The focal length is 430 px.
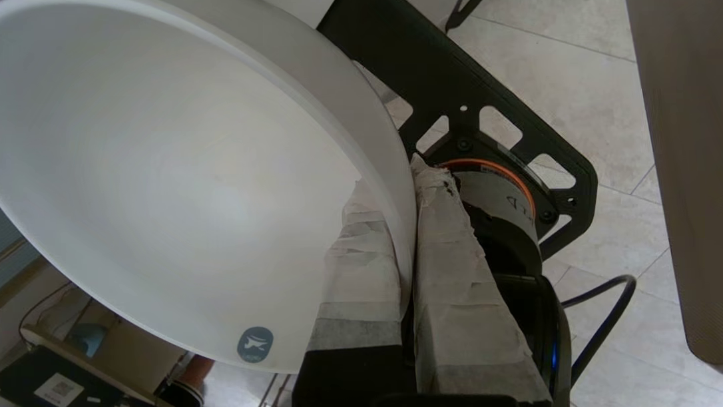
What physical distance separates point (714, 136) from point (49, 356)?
64.27 inches

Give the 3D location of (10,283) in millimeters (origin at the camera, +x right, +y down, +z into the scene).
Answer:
(-1167, 266, 1430)

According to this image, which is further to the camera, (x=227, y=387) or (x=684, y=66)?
(x=227, y=387)

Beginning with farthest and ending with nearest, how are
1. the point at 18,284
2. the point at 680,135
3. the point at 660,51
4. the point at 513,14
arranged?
the point at 18,284 → the point at 513,14 → the point at 660,51 → the point at 680,135

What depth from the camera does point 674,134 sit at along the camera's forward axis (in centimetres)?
39.0

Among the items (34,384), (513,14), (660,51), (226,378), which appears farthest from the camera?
(226,378)

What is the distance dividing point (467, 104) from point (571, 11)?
77.6 cm

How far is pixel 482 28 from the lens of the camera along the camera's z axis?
38.42 inches

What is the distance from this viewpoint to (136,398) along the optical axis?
4.396 ft

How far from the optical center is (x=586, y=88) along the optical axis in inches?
38.37

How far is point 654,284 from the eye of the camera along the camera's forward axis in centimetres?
125.2

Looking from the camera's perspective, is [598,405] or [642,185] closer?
[642,185]

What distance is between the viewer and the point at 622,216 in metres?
1.150

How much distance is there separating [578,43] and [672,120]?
0.608 m

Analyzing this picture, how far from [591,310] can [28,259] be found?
6.283ft

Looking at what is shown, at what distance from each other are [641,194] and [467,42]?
599 millimetres

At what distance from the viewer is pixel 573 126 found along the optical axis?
1.044 metres

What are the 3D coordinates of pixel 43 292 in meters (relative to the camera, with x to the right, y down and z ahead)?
(-1.145, 0.319, 1.547)

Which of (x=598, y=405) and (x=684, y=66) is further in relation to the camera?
(x=598, y=405)

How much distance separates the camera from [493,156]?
0.303 m

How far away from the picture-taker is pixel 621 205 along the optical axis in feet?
3.712

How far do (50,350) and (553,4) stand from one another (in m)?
1.655

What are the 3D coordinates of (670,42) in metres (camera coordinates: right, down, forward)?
(0.362, -0.188, 0.489)
